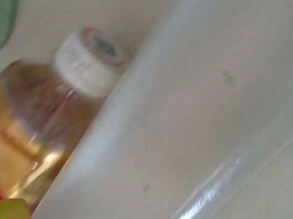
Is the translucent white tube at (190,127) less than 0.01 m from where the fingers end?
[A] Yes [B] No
B
